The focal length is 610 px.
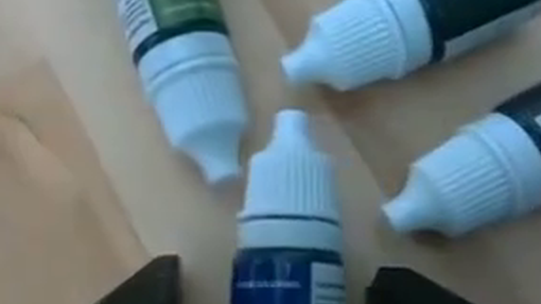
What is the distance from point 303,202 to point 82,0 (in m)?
0.064

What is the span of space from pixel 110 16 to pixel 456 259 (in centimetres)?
8.2

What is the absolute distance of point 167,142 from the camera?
11.7cm

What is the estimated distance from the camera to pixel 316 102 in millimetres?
118

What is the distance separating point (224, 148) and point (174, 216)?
0.055 feet

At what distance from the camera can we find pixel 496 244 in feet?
0.363

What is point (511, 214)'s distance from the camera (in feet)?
0.335

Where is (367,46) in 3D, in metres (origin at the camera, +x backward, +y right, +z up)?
(-0.107, 0.016, 0.018)

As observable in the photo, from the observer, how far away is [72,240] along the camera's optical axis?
111 millimetres

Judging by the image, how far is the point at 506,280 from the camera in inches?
4.29

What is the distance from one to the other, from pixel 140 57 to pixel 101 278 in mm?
41

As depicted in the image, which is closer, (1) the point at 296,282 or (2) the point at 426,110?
(1) the point at 296,282

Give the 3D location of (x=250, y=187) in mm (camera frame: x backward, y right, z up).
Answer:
(-106, -4, -6)

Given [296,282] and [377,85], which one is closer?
[296,282]

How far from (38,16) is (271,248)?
7.0cm

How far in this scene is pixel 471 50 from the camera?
0.121 metres

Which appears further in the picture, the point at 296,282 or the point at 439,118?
the point at 439,118

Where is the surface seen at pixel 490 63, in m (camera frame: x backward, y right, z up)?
(-0.120, 0.041, 0.017)

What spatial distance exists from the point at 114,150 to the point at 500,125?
68mm

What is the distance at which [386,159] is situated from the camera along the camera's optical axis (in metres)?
0.115

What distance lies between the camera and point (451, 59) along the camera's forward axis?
12.0 centimetres
